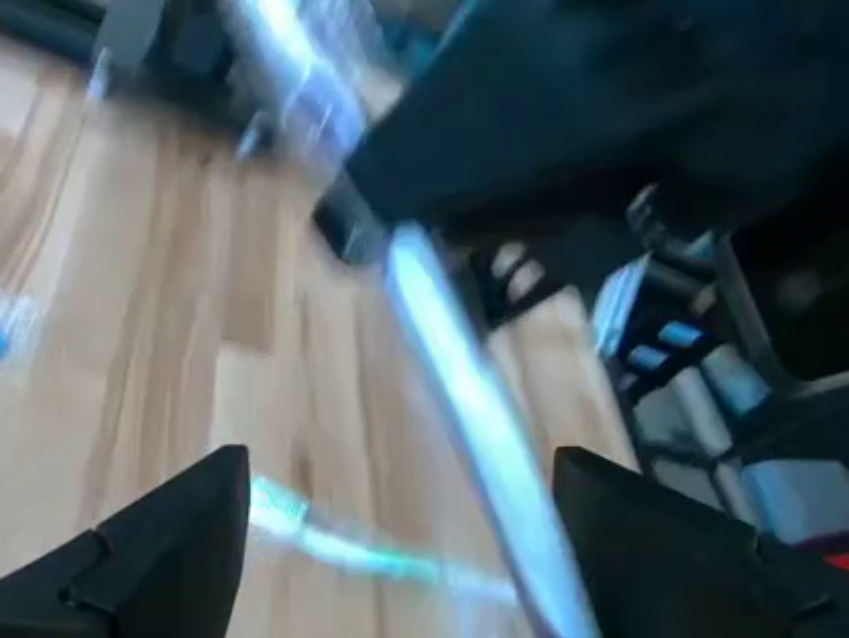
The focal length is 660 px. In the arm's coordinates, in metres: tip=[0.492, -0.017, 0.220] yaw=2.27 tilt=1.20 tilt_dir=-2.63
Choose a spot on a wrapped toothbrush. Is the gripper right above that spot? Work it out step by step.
Wrapped toothbrush: at (455, 386)
Where the gripper would land: (398, 485)
Offset right in the picture ≈ 0.001 m
Offset up in the picture ≈ 0.008 m
Picture right, in the arm's axes = (cos(yaw), sin(yaw)) = (cos(2.27), sin(2.27)) = (-0.644, 0.765)
Picture up, in the arm's axes = (-sin(yaw), cos(yaw)) = (-0.765, -0.644)
Move = offset right × picture right + offset up × picture up = 0.001 × (-0.644, 0.765) + 0.008 × (-0.765, -0.644) = (-0.007, -0.004) m
Goal = tip + move = (0.492, -0.017) + (-0.007, -0.004) = (0.485, -0.021) m
Distance to move = √((-0.007)² + (-0.004)²) = 0.008 m
Lined up (within 0.02 m)? 0.008 < 0.02, so yes
